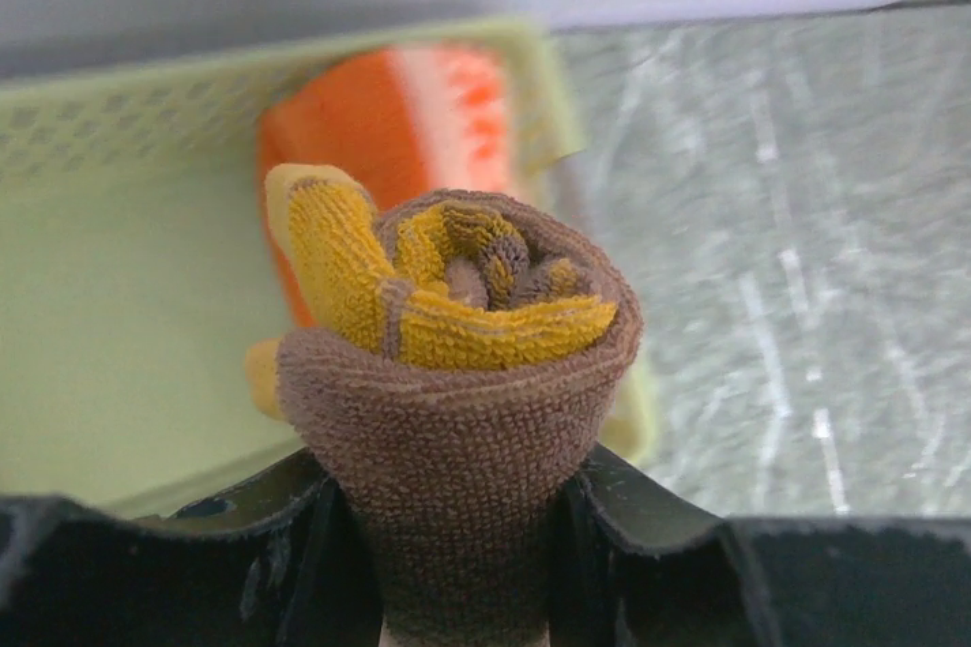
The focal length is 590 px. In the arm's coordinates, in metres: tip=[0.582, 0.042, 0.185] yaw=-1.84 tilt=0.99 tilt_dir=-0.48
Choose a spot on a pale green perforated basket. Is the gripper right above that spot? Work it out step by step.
Pale green perforated basket: at (100, 298)
Spot straight below the gripper: (469, 399)
Gap right in the image ≈ -0.132 m
Gap up in the image ≈ 0.038 m
Image right, in the arm's axes = (cos(yaw), sin(yaw)) = (cos(-1.84), sin(-1.84)) = (-0.266, -0.964)
Image up, in the arm's axes = (-sin(yaw), cos(yaw)) = (0.964, -0.266)
Move = gap right × image right + gap up × image up = -0.132 × (-0.266, -0.964) + 0.038 × (0.964, -0.266) = (0.072, 0.117) m
Goal = tip + move = (0.582, 0.042) + (0.072, 0.117) = (0.654, 0.159) m
Distance to move = √(0.072² + 0.117²) = 0.137 m
Lined up (within 0.02 m)? 0.137 ≥ 0.02, so no
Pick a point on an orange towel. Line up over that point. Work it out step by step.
Orange towel: at (401, 116)
Spot straight below the gripper: (469, 399)
Gap right in the image ≈ -0.009 m
Gap up in the image ≈ 0.103 m
Image right, in the arm's axes = (cos(yaw), sin(yaw)) = (cos(-1.84), sin(-1.84)) = (-0.266, -0.964)
Image up, in the arm's axes = (-sin(yaw), cos(yaw)) = (0.964, -0.266)
Move = gap right × image right + gap up × image up = -0.009 × (-0.266, -0.964) + 0.103 × (0.964, -0.266) = (0.102, -0.019) m
Goal = tip + move = (0.582, 0.042) + (0.102, -0.019) = (0.684, 0.023) m
Distance to move = √(0.102² + (-0.019)²) = 0.104 m
Lined up to begin with (within 0.02 m)? 0.104 ≥ 0.02, so no
